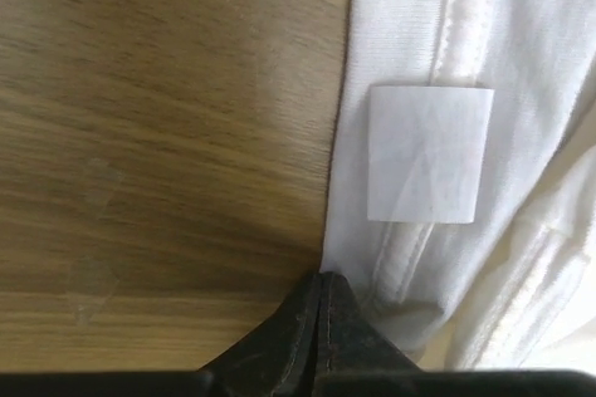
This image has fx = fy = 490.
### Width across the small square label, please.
It's about 0.028 meters across.

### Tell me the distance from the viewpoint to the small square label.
Estimated at 0.117 meters.

